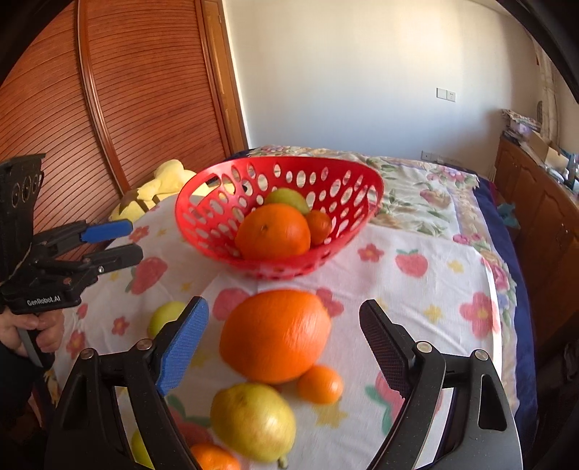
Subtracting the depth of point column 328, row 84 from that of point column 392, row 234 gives -126 cm.
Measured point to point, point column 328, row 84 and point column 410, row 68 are 74 cm apart.
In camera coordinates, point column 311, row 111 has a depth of 182 cm.
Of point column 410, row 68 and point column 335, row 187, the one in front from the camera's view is point column 335, row 187.
